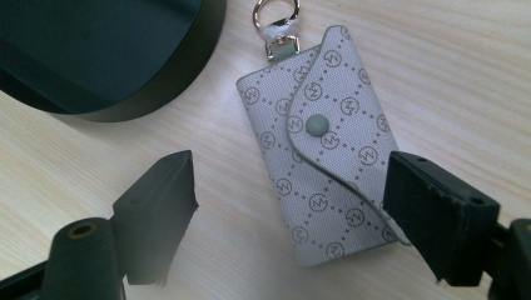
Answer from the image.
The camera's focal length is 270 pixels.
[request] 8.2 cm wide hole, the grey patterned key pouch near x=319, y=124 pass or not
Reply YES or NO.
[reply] YES
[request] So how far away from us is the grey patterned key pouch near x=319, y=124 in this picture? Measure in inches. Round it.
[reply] 5 in
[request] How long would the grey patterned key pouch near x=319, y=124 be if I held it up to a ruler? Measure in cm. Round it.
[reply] 10 cm
